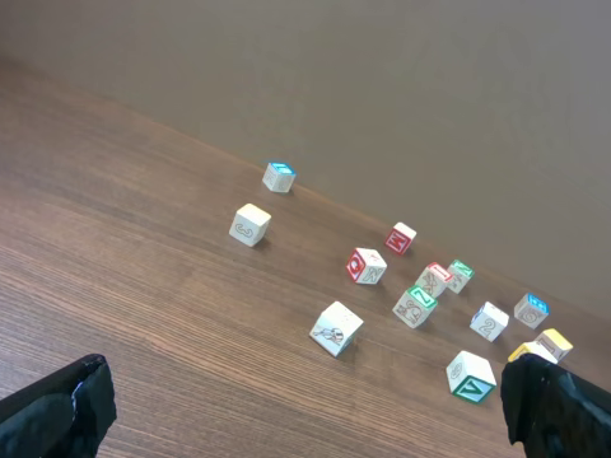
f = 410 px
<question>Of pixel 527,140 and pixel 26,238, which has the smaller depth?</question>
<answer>pixel 26,238</answer>
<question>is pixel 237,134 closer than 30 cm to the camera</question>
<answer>nope</answer>
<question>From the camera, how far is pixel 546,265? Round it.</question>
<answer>64 cm</answer>
